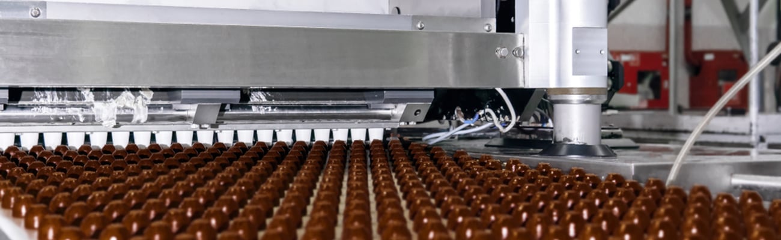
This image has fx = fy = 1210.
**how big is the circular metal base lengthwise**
That's around 13 centimeters.

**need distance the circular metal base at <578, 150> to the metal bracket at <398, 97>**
It's about 37 centimeters.

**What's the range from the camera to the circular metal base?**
Depth: 214 centimeters.

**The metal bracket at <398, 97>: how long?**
About 13 centimeters, I think.

